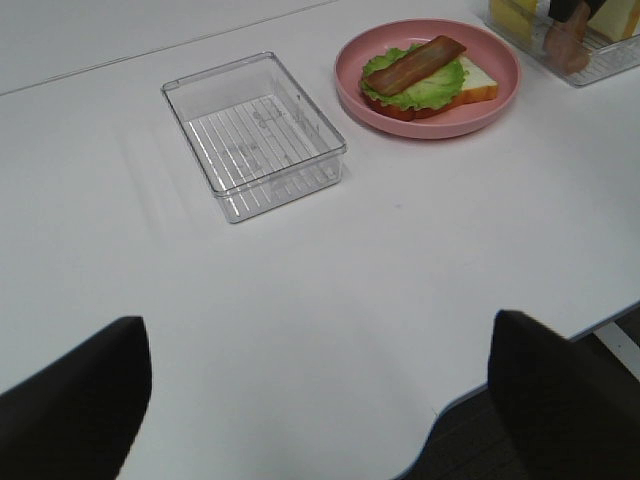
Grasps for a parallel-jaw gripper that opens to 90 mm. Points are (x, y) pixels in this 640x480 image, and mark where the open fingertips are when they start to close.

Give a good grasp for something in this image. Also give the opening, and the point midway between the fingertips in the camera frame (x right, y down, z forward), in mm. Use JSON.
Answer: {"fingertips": [[272, 111], [319, 98]], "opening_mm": 55, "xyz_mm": [-24, -126, 548]}

